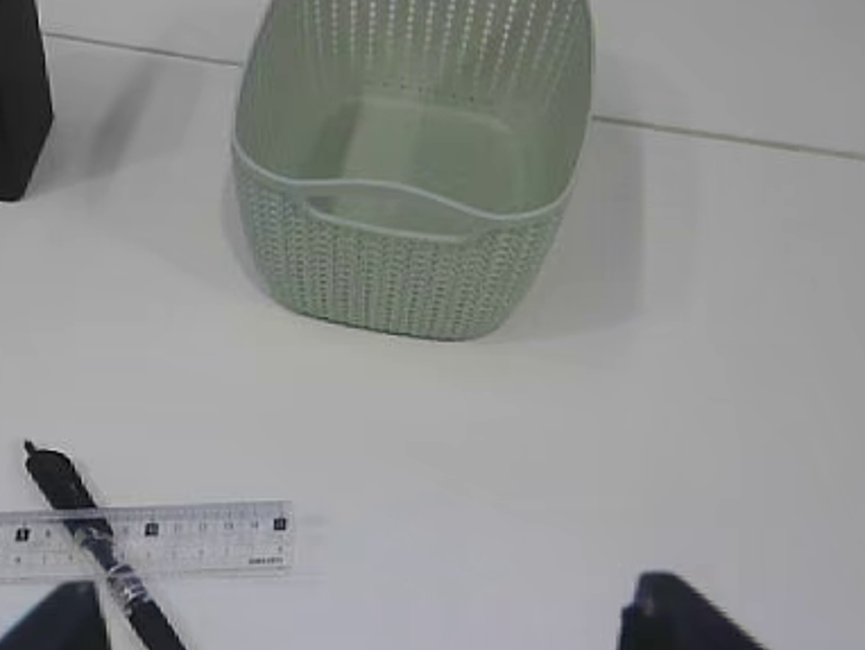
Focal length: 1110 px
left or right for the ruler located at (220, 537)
Left.
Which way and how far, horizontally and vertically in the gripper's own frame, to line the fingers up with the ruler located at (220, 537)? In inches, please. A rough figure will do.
Left 2 inches and down 7 inches.
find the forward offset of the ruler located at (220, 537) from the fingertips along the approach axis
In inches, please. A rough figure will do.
Approximately 11 inches.
